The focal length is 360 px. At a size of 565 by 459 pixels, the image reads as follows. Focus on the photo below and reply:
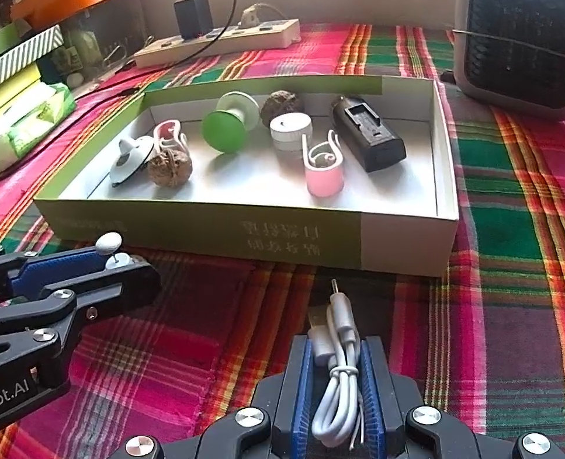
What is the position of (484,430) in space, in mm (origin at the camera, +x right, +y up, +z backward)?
(69, -71, -97)

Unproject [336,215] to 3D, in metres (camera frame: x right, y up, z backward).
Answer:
(0.020, 0.005, -0.136)

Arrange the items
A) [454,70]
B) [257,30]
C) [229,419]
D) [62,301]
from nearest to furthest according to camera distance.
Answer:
[229,419] < [62,301] < [454,70] < [257,30]

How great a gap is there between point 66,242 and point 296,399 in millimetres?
203

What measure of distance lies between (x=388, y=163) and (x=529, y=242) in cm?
9.3

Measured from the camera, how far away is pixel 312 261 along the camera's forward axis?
15.9 centimetres

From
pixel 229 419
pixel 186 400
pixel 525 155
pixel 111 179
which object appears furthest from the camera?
pixel 111 179

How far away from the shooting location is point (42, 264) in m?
0.13

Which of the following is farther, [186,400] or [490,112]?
[490,112]

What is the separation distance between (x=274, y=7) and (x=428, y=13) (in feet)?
0.84

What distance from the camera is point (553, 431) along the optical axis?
0.288ft

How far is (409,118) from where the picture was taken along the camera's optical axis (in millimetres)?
241

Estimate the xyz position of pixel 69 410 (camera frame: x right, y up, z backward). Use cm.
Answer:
(-10.1, -7.9, -12.9)

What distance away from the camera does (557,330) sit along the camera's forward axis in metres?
0.12

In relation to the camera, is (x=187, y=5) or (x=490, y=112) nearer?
(x=490, y=112)

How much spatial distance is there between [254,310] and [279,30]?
0.39 metres

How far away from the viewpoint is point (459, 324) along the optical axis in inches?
5.11

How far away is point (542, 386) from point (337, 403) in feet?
0.27

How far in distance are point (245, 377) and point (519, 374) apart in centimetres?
10.8

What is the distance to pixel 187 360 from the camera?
0.14 metres

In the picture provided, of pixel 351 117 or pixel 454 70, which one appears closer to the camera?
pixel 351 117

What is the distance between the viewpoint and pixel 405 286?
0.486 feet

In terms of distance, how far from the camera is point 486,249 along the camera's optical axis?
6.05 inches
